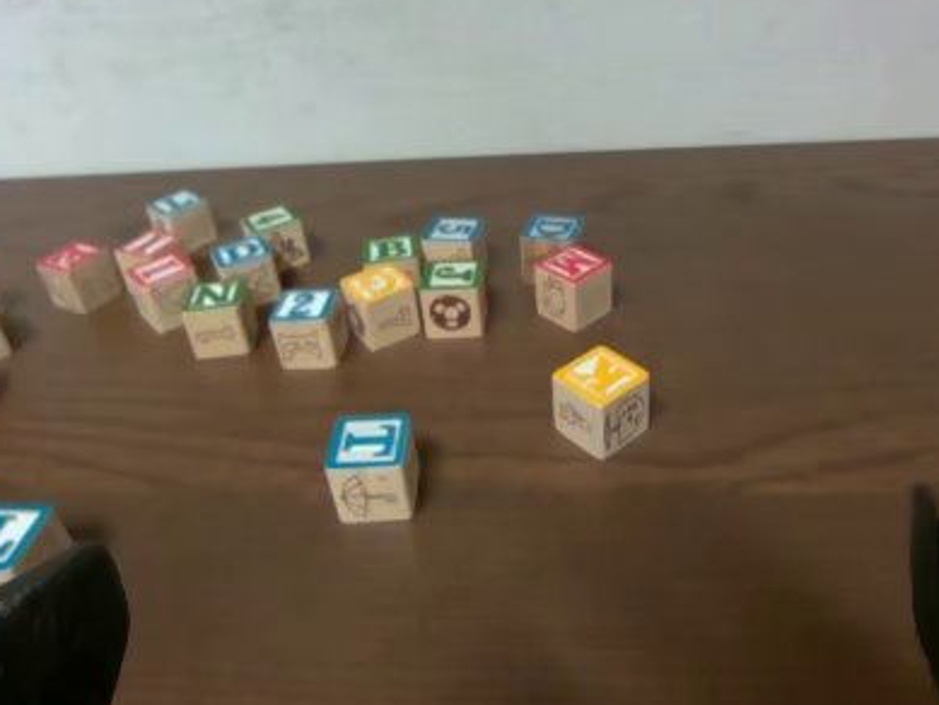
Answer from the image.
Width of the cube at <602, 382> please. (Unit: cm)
Roughly 4.4 cm.

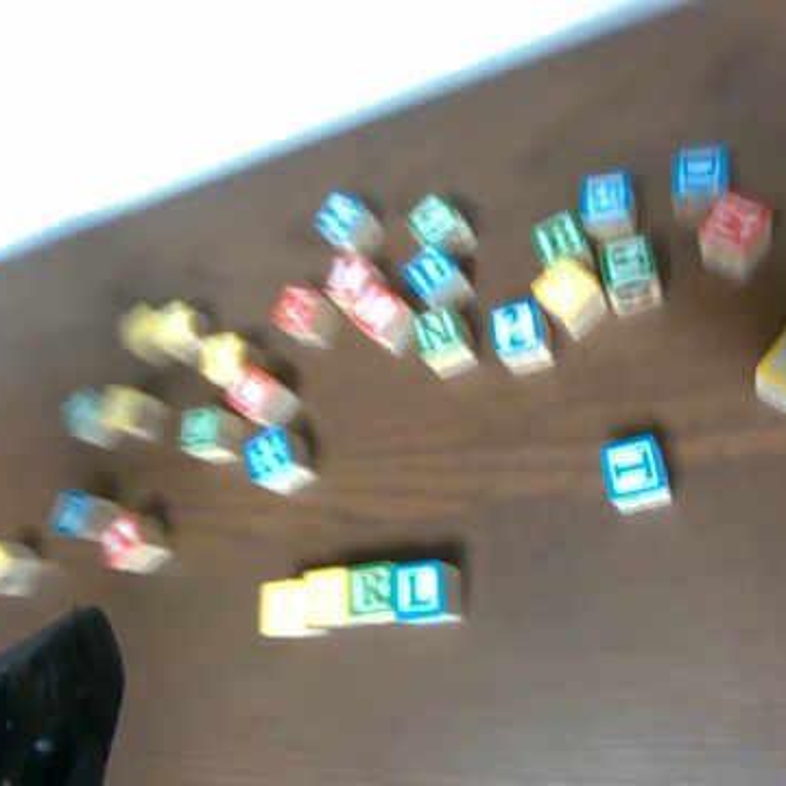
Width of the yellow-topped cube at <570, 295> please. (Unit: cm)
Roughly 4.5 cm.

